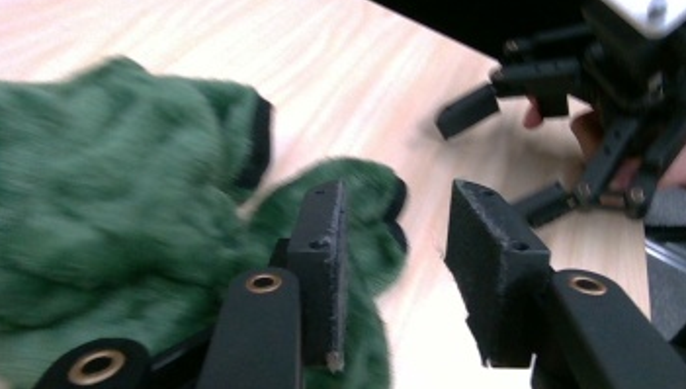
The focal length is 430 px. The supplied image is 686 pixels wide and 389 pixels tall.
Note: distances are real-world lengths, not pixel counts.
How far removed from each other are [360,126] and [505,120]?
4.75 inches

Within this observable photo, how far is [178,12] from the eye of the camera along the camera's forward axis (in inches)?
12.11

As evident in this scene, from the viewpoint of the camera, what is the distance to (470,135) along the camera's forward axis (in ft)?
0.970

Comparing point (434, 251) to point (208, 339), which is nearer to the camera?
point (208, 339)

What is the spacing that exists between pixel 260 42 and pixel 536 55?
0.618 ft

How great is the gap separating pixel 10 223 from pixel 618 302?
15.6cm

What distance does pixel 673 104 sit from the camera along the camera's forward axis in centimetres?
19.9

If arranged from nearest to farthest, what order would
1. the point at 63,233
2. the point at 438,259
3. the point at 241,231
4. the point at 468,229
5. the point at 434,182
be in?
1. the point at 468,229
2. the point at 63,233
3. the point at 241,231
4. the point at 438,259
5. the point at 434,182

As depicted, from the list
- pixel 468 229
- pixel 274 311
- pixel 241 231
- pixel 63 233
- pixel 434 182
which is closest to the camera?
pixel 274 311

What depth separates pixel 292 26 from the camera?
1.090 ft

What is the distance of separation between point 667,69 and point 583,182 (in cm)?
6.4

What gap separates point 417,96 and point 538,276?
0.254m

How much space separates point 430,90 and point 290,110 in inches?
4.53

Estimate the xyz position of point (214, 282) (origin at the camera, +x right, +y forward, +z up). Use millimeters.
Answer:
(-46, 155, -32)

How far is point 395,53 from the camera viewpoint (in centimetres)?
34.1

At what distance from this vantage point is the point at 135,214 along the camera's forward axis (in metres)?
0.142

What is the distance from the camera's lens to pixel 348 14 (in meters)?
0.365

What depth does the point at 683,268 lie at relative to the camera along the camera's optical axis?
1.269 m

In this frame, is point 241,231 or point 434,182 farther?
point 434,182

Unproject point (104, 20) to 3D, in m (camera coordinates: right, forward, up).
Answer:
(-0.157, 0.283, 0.115)

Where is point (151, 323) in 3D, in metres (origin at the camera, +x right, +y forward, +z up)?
(-0.061, 0.139, -0.041)

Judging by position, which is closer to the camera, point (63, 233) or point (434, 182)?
point (63, 233)

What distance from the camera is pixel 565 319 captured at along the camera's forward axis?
0.200 feet
